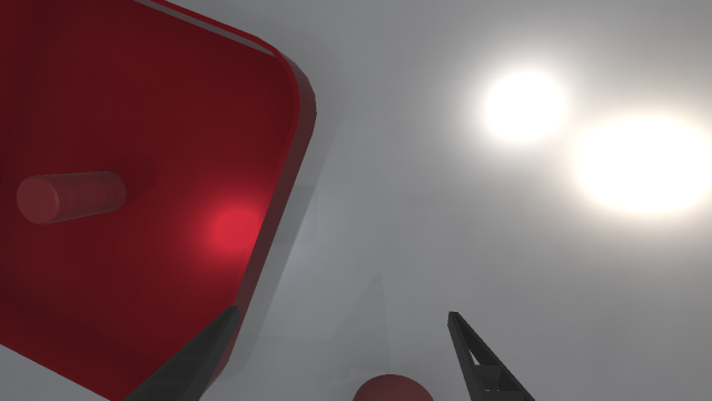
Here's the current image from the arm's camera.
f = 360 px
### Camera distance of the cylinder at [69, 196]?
217 mm

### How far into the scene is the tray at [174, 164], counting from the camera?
253 mm

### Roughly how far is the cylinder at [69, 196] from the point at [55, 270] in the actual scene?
105 mm

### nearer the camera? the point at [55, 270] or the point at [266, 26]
the point at [266, 26]

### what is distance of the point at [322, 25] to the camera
228 mm

